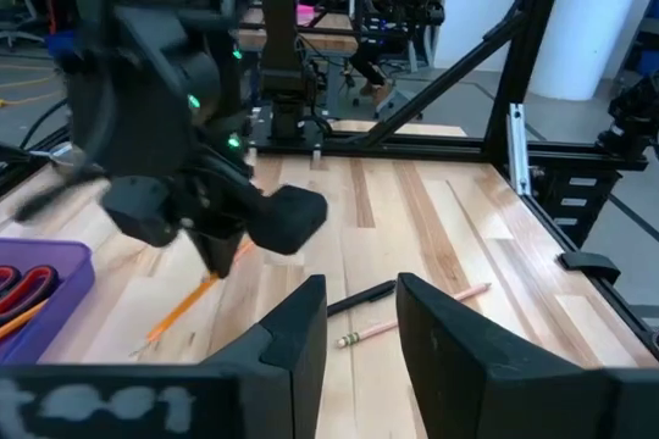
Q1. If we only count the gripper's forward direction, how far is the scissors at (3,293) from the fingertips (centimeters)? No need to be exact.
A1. 22 cm.

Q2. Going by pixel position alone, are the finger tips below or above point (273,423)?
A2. Above.

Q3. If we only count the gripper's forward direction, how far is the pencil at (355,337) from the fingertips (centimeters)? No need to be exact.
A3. 20 cm.

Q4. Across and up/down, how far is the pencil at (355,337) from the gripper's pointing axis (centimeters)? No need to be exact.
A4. Right 1 cm / down 16 cm.

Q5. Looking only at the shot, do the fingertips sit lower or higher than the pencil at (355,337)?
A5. Higher.

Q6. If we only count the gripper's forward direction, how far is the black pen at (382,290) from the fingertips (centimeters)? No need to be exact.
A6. 26 cm.

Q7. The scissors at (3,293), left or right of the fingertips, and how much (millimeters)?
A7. Left 310 mm.

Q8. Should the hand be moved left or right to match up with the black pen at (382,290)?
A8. Right.

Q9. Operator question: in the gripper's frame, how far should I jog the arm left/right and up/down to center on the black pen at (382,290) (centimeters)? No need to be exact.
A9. Right 4 cm / down 15 cm.

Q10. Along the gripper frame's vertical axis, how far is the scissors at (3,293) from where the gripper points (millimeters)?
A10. Down 127 mm.

